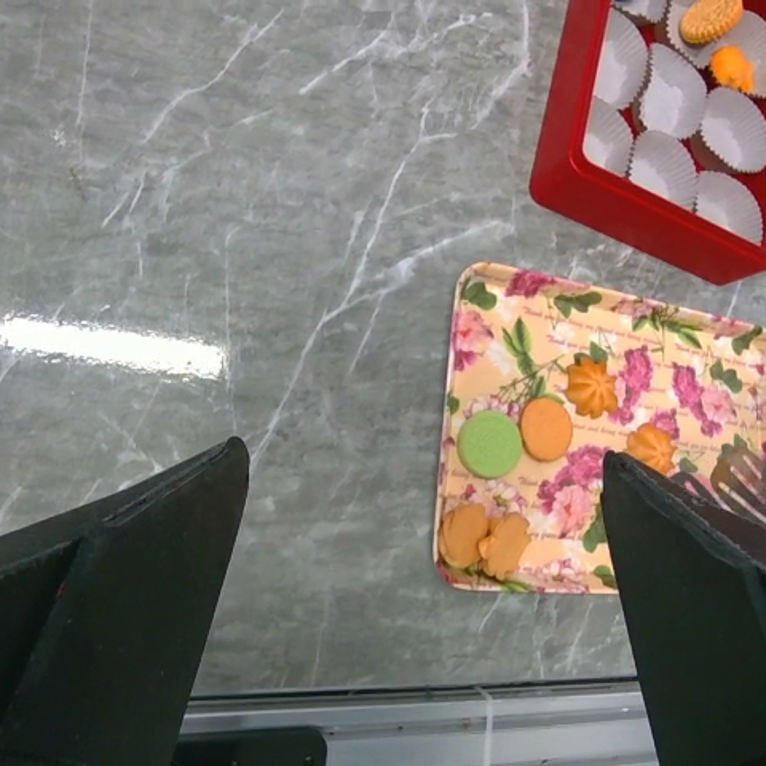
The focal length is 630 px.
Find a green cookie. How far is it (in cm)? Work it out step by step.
Location: (490, 438)
Edges: (489, 410), (489, 477)
Size in the image = 477 - 410 = 67 px
Real size ≈ 4.4 cm
Depth = focal length * real size / size in the image = 630 * 4.4 / 67 = 41.4 cm
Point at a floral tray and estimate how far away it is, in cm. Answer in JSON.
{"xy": [699, 375], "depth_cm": 49.4}
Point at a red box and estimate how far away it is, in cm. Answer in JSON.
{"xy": [572, 187], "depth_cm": 42.4}
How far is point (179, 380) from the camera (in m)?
0.35
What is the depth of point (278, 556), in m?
0.36
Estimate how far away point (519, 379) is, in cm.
43.1
